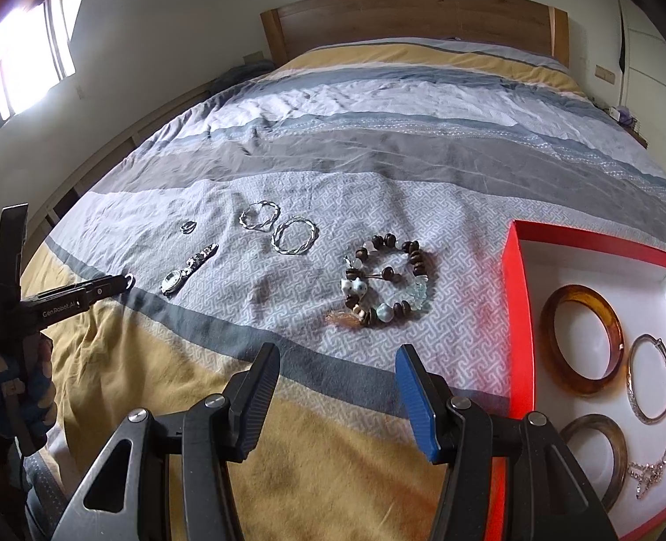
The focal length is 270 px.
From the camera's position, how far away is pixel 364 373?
142 millimetres

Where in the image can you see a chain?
(659, 466)

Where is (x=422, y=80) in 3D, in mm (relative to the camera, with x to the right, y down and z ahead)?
(250, -546, 605)

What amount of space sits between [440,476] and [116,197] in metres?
0.679

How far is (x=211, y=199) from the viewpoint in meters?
0.295

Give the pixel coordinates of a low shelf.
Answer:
[110, 156]

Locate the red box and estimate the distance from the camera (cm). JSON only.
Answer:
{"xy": [518, 314], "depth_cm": 12.2}

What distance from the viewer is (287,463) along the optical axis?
0.112 metres

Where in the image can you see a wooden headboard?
[414, 20]

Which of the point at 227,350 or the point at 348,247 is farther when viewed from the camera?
the point at 348,247

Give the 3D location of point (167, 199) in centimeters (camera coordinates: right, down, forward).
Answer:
(-25.2, -11.0, 34.8)

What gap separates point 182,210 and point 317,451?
0.312 m

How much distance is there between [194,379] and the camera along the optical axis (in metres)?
0.153

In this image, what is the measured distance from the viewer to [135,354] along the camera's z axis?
0.174 meters

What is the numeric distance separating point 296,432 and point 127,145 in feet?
5.581

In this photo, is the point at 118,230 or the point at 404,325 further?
the point at 118,230

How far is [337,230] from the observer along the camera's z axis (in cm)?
22.2

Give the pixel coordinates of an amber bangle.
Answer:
[582,339]

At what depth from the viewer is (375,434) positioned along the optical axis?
0.119 meters

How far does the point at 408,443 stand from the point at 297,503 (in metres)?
0.065

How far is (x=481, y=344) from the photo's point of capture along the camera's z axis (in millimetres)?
138

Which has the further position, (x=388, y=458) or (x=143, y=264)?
(x=143, y=264)

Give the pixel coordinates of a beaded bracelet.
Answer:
[386, 283]
